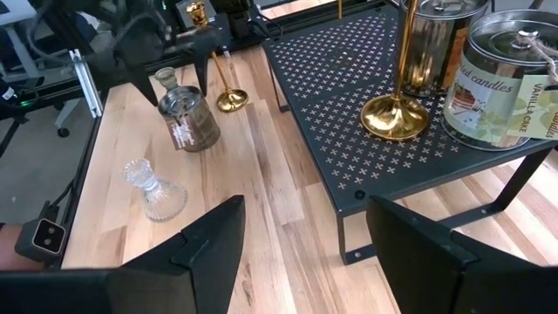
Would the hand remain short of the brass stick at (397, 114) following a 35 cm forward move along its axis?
no

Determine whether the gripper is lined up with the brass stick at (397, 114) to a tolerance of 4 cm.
no

